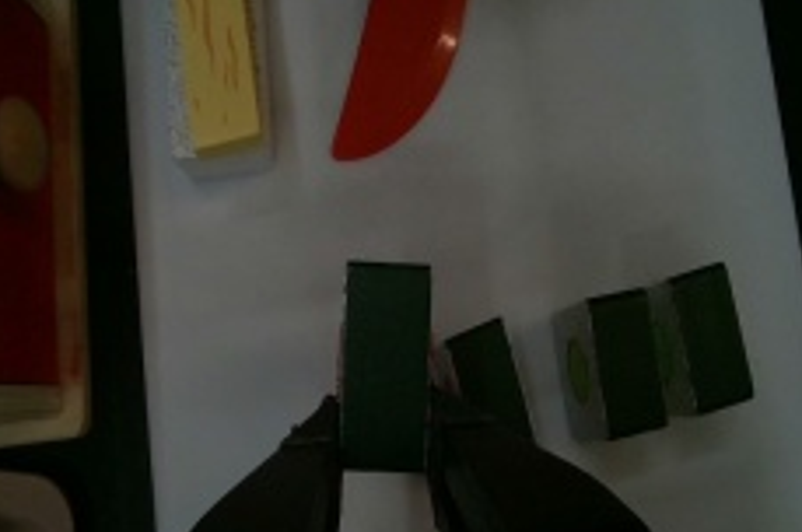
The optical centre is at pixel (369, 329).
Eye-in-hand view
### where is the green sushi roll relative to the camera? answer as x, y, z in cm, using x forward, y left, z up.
(18.5, -9.1, -0.7)

